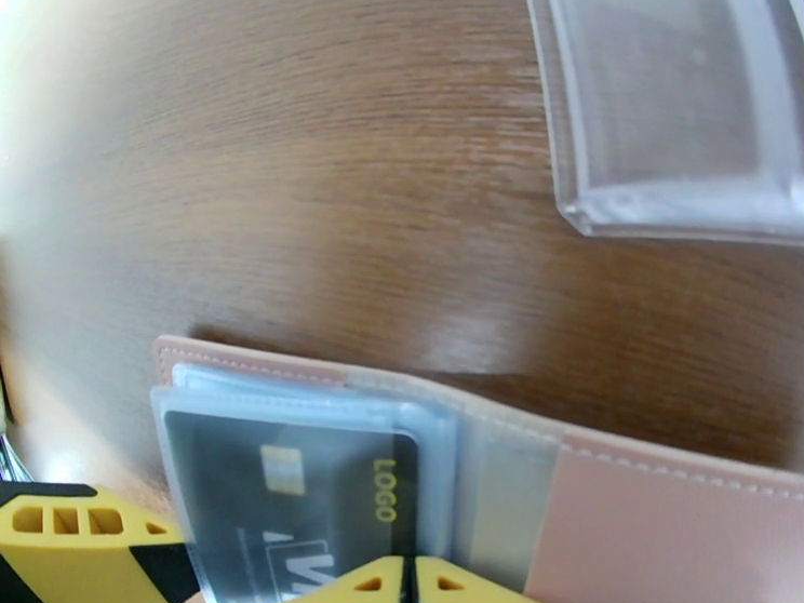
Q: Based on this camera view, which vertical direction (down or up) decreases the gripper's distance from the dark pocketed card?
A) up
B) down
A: A) up
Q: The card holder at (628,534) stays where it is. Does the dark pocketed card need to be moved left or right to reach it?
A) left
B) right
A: B) right
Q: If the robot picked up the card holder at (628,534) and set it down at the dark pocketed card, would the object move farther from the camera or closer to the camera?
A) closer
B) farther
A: B) farther
